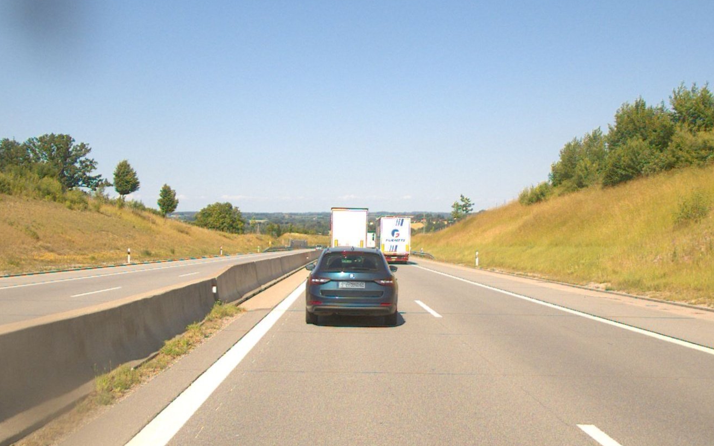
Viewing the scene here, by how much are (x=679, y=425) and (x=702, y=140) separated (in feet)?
161

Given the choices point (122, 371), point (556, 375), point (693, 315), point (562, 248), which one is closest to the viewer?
point (122, 371)

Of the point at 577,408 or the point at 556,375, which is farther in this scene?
the point at 556,375

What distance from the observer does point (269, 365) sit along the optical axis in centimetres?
1107

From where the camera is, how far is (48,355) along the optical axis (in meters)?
7.94

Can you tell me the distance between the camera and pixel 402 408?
8.30m

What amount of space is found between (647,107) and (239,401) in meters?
68.2

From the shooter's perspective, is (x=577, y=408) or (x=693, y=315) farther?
(x=693, y=315)

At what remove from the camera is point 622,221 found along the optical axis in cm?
4749

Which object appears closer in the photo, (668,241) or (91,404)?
(91,404)

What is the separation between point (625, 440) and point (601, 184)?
222ft

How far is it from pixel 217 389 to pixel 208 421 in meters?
1.53

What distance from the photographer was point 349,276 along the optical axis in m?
15.1

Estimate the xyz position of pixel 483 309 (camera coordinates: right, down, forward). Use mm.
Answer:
(3158, 2046, 21954)

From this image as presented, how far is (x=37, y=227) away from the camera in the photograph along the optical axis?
66122 mm

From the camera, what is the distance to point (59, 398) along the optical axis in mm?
7859

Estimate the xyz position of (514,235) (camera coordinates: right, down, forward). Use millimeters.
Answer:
(13347, 991, 74730)

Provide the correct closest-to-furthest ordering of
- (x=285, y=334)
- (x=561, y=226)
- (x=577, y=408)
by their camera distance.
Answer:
(x=577, y=408) < (x=285, y=334) < (x=561, y=226)

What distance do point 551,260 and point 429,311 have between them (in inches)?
1209

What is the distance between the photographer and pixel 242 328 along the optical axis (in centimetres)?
1593

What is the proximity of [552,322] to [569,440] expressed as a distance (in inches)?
458

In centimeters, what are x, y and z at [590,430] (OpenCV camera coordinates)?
(196, 167, 738)

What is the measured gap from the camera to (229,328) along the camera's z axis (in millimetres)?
16003
